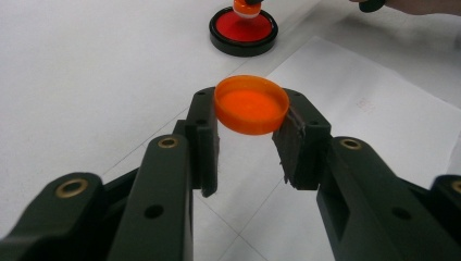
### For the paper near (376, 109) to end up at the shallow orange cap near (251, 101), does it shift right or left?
left

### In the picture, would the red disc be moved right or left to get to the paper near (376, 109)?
right

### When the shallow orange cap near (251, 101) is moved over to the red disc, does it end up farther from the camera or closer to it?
farther

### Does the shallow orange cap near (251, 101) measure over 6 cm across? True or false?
false

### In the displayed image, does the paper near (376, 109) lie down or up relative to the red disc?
down

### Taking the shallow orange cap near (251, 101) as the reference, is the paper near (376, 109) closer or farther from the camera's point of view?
farther

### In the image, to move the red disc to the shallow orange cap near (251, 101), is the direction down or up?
down

